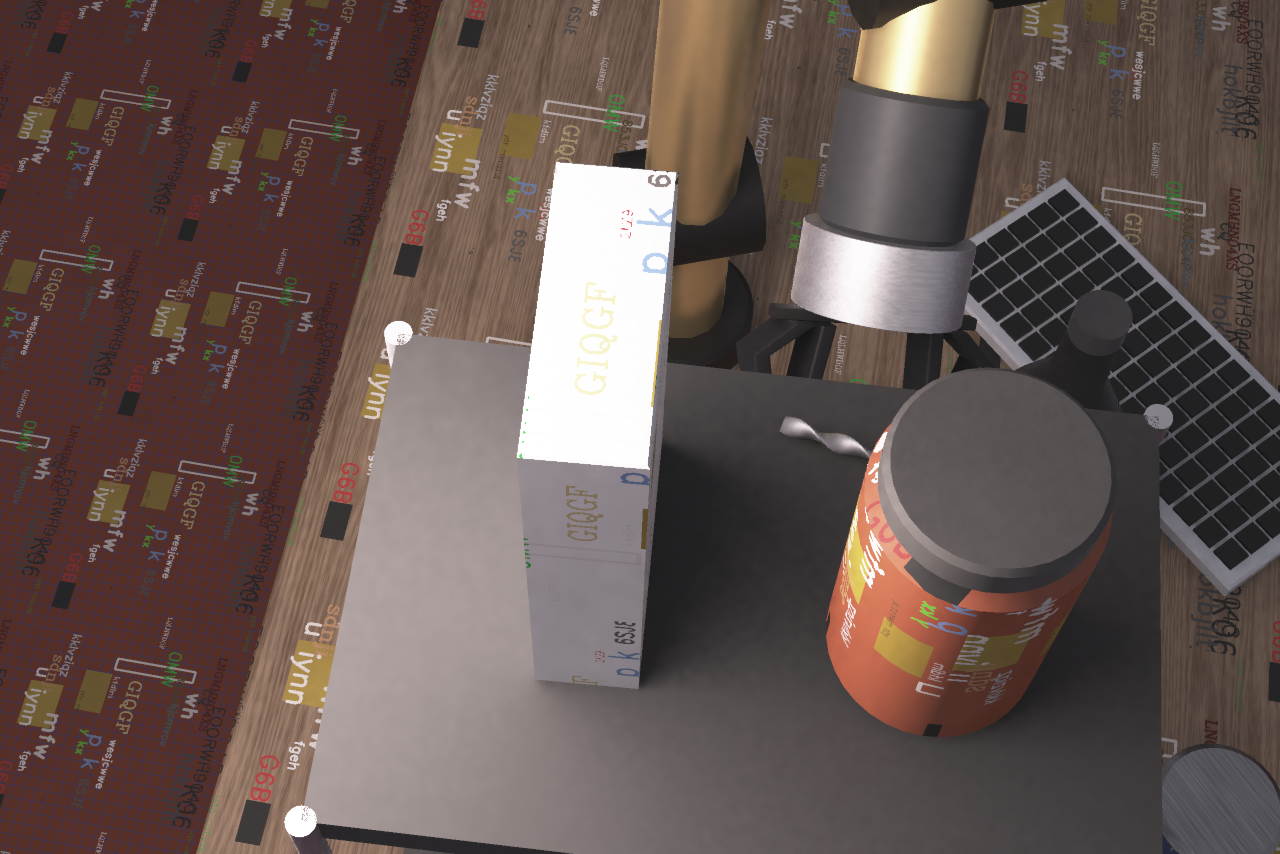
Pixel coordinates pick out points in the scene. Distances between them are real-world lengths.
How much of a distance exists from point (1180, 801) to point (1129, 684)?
18.10 inches

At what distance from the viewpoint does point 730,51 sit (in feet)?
3.31

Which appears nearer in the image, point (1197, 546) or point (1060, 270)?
point (1197, 546)

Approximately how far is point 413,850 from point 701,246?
44.8 centimetres

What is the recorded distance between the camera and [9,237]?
90.43 inches

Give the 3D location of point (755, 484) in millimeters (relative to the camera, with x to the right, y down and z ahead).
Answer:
(41, 21, 703)

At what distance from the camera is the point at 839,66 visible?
1463 millimetres

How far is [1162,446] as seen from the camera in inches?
51.23

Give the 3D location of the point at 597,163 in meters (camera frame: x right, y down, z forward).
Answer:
(-0.031, -0.190, 1.419)

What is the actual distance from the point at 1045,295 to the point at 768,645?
2.422ft

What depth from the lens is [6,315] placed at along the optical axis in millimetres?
2248

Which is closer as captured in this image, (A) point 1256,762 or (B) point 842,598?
(B) point 842,598

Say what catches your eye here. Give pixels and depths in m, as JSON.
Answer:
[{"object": "keyboard", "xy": [1149, 368], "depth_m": 1.329}]

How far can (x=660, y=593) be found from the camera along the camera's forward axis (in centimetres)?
68.2

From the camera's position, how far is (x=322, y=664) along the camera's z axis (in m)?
1.24

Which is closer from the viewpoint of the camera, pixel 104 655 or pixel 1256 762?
pixel 1256 762

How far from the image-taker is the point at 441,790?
2.127 feet

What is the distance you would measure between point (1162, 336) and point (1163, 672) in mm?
238
